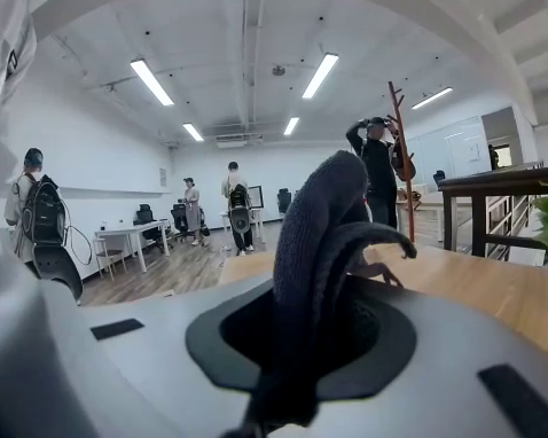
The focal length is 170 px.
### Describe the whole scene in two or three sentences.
A wide-angle view shows a bright room with white walls, a wood-look floor and strip lights on the ceiling, where several people are standing, some wearing backpack-like gear. In the foreground, a dark, knitted-looking object rises in front of a dark opening in a grey surface, with a light wooden tabletop behind it. White tables, dark chairs and a brown wooden coat stand are also in the room.

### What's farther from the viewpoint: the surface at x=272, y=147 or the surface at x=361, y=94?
The surface at x=272, y=147

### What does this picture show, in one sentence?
It shows a fisheye view of a white-walled room with several people standing around, seen past a dark, textured object and a grey surface close to the camera.

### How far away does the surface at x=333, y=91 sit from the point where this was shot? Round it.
About 3.6 m

